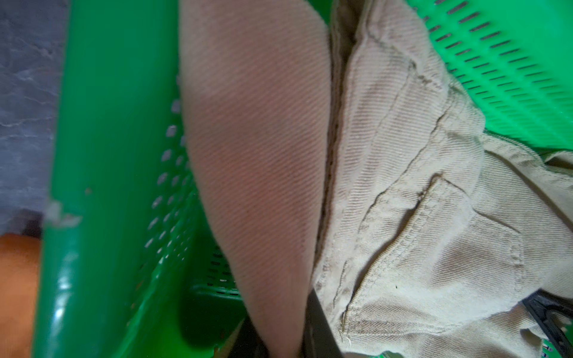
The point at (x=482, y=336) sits 0.18 m from the camera.
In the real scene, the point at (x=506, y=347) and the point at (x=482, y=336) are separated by 0.02 m, point to point.
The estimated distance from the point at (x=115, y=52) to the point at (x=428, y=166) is 0.14 m.
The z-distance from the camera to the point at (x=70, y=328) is 0.05 m.
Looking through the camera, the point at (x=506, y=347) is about 0.17 m away.
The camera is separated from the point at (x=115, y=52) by 0.04 m.
